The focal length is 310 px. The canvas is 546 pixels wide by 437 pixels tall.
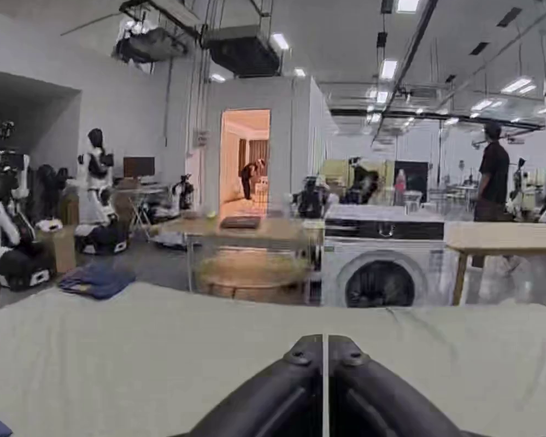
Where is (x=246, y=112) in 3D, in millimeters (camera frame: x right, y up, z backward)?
(-647, 2350, -6729)

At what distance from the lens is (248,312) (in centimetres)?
106.3

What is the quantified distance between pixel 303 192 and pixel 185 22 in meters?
3.549

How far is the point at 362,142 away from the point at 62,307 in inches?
309.25

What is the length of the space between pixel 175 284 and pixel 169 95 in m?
4.595

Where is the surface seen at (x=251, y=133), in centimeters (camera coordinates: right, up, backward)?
(-53.3, 193.2, -697.9)

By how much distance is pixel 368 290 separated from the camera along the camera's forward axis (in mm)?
1468

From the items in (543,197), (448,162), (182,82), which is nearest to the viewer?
(543,197)

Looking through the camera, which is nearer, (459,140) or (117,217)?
(117,217)

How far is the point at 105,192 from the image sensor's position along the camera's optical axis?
366.9 cm

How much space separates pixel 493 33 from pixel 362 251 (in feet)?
27.217

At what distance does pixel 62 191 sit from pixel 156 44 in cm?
306.1

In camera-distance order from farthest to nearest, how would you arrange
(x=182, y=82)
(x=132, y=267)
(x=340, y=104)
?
(x=340, y=104) > (x=182, y=82) > (x=132, y=267)

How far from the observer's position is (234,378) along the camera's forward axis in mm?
684

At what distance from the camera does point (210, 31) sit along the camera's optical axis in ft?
15.959

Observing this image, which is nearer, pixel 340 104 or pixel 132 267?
pixel 132 267

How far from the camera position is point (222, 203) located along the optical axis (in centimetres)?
688.5

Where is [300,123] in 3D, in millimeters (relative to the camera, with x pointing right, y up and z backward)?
(552, 1973, -6272)

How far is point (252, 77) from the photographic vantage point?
249.01 inches

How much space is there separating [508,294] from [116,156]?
6.106 m

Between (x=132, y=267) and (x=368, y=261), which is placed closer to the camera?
(x=368, y=261)

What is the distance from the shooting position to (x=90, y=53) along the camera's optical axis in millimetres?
4231

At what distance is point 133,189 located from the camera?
15.615 feet
